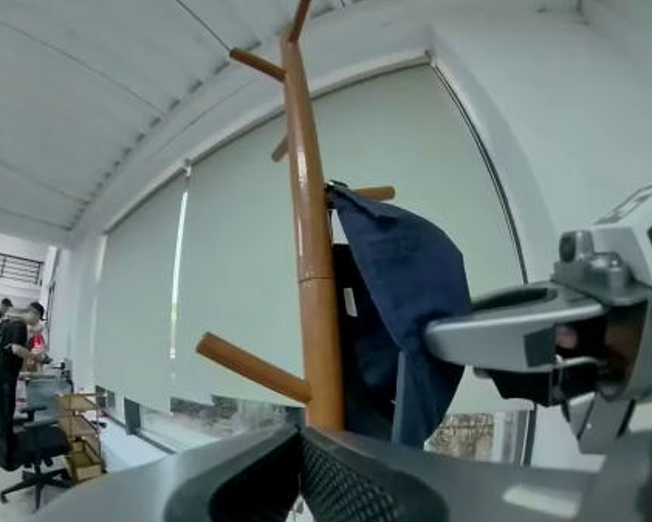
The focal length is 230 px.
Q1. Find the depth of point column 212, row 230. Answer in inches.
A1. 51.2 inches

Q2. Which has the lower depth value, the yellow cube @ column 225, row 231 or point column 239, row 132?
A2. I can't answer that: there isn't a yellow cube in the photo.

Q3. Give the pixel coordinates of the pole.
A3. column 315, row 304

